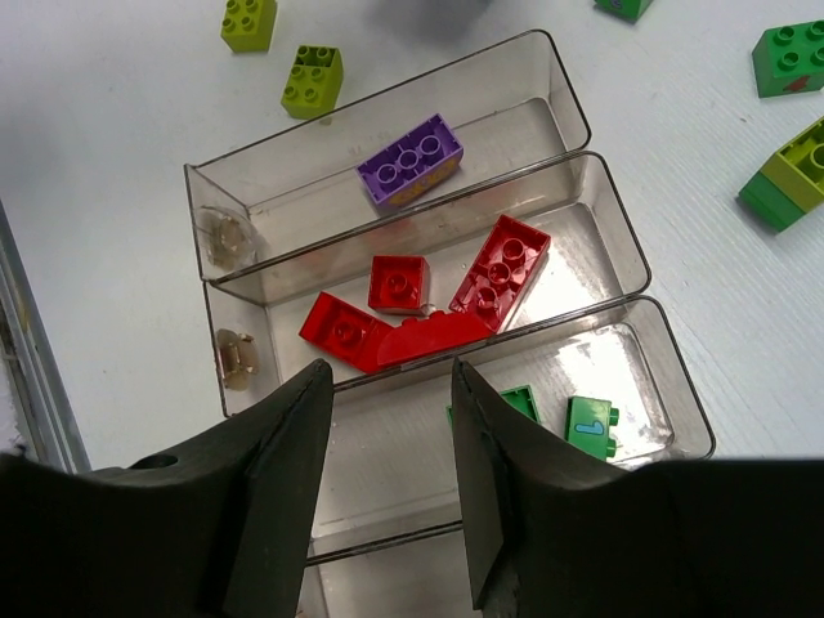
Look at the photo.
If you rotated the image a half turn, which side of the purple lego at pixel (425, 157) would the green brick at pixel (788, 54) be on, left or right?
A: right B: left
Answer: B: left
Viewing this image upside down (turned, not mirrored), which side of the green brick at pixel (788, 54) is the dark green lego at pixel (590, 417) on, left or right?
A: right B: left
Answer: A: right
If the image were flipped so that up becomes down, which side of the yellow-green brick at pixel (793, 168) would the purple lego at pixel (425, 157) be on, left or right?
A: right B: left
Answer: B: left
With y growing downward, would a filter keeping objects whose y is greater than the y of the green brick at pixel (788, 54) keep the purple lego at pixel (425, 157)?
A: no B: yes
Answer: B: yes
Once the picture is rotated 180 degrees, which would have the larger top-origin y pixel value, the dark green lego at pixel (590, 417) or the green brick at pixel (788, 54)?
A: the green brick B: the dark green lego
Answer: A: the green brick
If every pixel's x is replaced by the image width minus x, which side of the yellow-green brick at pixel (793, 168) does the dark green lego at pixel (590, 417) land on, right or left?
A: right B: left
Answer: A: right
